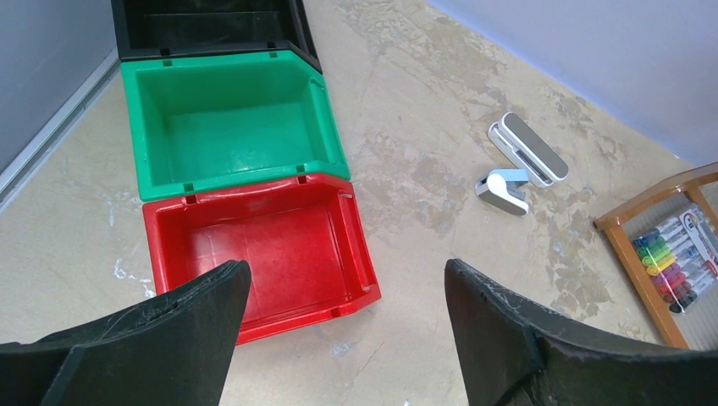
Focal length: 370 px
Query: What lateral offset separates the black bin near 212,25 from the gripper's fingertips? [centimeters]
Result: 16 cm to the left, approximately.
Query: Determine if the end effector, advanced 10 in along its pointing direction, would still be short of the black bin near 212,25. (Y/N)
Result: Y.
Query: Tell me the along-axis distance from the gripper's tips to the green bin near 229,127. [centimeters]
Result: Around 24 cm to go.
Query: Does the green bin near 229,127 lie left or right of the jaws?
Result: That's left.
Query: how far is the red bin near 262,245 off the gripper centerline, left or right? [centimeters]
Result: 9 cm to the left, approximately.
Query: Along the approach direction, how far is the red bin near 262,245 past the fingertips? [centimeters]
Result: 13 cm forward.
